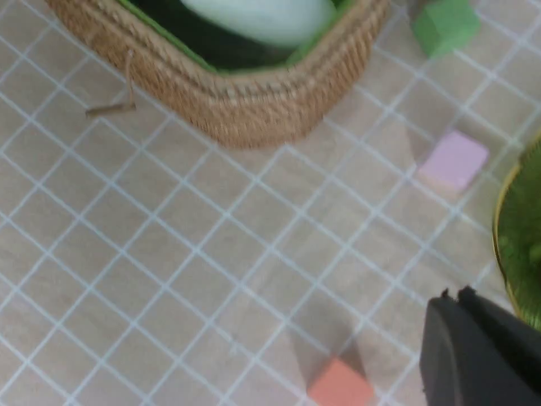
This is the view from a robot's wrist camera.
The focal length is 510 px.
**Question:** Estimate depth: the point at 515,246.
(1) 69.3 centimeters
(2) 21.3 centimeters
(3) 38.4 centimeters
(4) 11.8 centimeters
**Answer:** 3

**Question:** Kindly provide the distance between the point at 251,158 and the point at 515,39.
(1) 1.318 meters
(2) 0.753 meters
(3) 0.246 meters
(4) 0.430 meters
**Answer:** 3

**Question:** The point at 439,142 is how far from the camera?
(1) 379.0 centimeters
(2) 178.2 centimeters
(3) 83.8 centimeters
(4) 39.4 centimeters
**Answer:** 4

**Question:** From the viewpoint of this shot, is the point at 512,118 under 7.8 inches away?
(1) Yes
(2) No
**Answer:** 2

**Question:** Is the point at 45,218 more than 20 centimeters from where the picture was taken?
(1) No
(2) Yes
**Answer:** 2

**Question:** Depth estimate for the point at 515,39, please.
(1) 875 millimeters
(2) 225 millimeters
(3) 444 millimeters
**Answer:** 3

